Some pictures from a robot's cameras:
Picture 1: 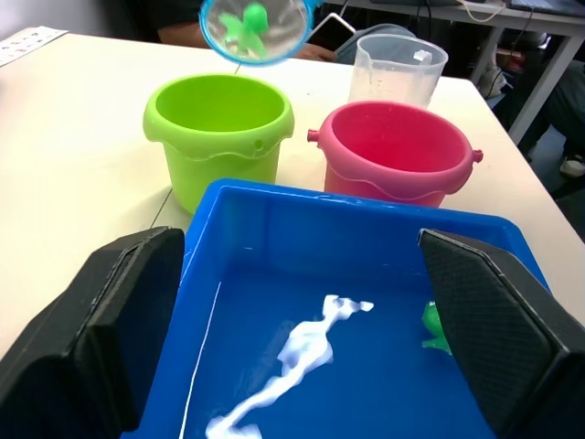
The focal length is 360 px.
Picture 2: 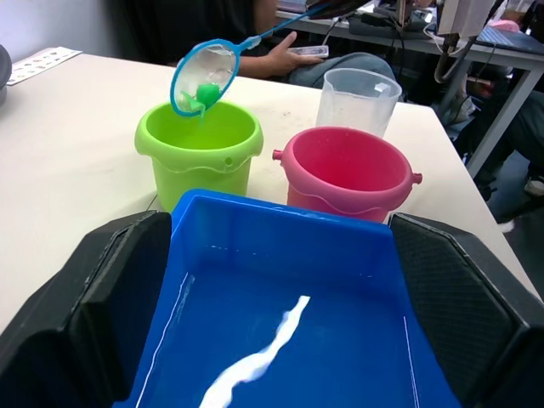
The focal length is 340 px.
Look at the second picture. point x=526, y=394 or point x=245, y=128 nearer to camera point x=526, y=394
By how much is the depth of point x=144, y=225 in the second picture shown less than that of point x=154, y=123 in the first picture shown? 18.6 centimetres
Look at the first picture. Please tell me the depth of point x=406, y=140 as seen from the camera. ~31.2 centimetres
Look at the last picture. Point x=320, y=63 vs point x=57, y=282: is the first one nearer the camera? no
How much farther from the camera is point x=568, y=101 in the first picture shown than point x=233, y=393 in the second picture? 86.7 centimetres
